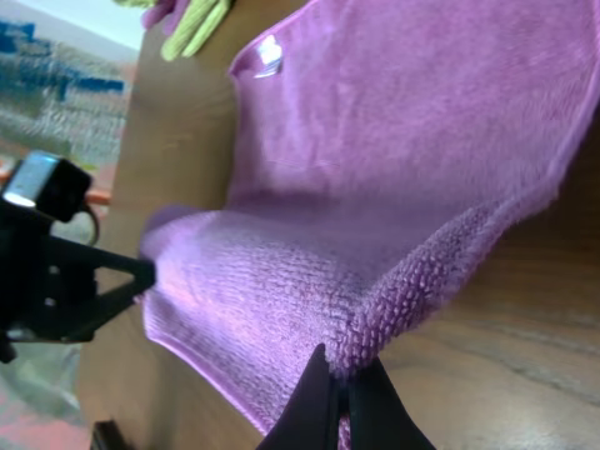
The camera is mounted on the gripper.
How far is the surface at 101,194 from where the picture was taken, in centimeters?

approximately 117.6 centimeters

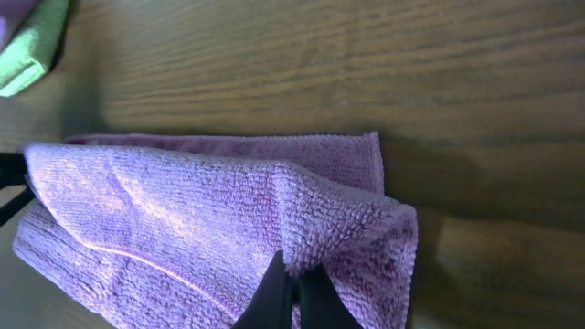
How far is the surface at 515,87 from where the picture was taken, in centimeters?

approximately 10.2 centimeters

